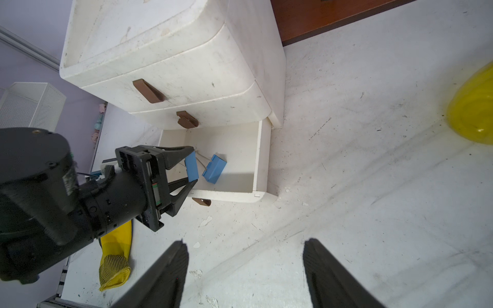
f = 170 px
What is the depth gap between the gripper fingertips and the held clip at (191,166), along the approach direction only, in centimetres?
19 cm

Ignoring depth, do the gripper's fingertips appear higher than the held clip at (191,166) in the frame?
no

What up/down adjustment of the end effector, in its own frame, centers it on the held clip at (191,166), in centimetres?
down by 7 cm

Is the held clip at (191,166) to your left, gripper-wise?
yes

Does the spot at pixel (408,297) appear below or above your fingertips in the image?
below

